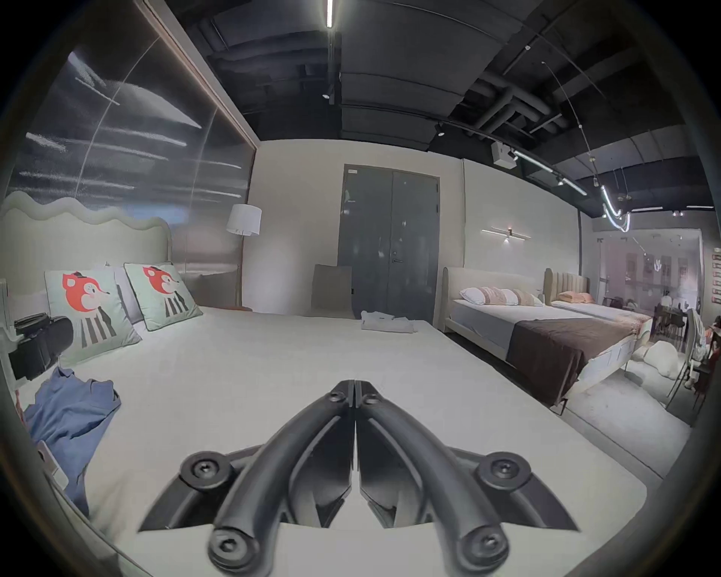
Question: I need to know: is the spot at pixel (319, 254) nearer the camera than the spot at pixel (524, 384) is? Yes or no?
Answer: no

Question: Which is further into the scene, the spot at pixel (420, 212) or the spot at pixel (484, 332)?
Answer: the spot at pixel (420, 212)

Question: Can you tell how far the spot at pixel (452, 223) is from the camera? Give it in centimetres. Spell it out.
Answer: two hundred ninety-six centimetres

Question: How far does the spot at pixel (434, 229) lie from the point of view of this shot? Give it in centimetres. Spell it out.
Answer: two hundred ninety-five centimetres

